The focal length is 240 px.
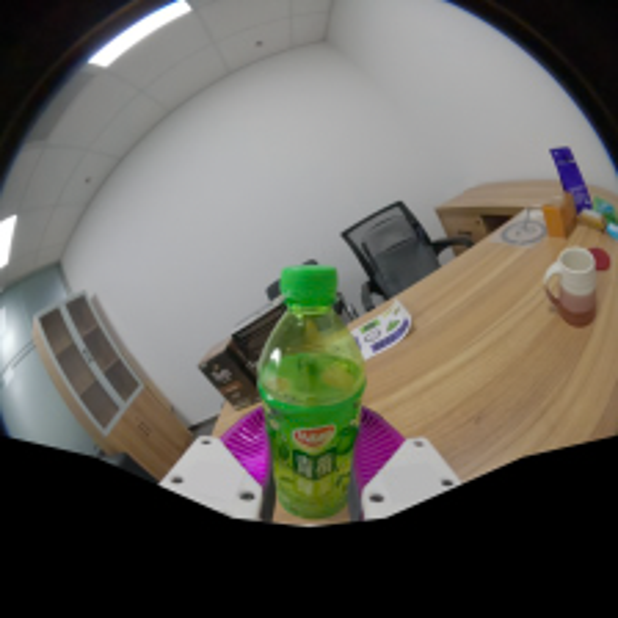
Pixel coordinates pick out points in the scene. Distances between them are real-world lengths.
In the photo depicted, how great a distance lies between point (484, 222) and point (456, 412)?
38.63 inches

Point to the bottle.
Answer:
(313, 395)

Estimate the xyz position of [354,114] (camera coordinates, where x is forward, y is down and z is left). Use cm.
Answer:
(128.1, -138.5, -31.5)

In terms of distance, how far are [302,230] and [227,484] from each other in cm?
159.9

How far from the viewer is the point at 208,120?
4.157ft

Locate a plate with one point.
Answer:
(522,233)

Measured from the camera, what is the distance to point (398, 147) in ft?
4.452

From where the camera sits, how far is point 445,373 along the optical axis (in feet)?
0.926

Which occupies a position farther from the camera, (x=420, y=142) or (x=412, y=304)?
(x=420, y=142)

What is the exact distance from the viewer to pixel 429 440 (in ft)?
0.704

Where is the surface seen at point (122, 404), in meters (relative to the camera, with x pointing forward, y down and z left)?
(1.520, 0.872, 1.695)

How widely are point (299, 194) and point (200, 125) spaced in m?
1.022

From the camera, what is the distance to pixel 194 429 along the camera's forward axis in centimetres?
211.6

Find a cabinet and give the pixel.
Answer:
(106, 387)

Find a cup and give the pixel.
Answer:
[572, 277]

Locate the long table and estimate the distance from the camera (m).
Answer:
[484,346], 0.269 m

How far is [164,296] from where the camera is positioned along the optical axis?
1.689 metres

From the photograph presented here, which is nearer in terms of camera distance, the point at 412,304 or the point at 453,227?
the point at 412,304

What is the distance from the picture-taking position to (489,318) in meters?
0.301

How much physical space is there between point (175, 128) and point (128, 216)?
2.754 feet

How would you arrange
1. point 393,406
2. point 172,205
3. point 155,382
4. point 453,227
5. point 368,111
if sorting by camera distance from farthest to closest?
point 155,382, point 172,205, point 368,111, point 453,227, point 393,406

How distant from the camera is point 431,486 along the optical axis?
0.183ft
